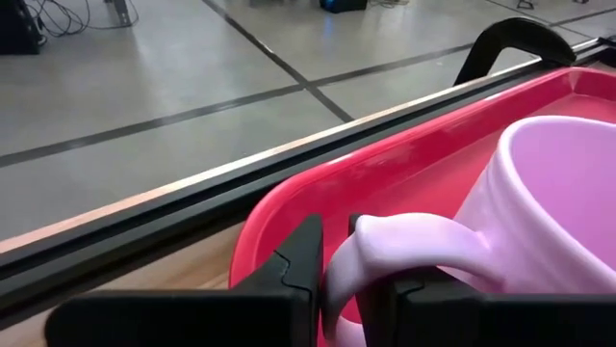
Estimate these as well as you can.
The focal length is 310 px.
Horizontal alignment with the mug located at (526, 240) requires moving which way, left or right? right
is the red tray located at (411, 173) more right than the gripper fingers yes
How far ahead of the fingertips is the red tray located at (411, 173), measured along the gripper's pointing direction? 9.9cm
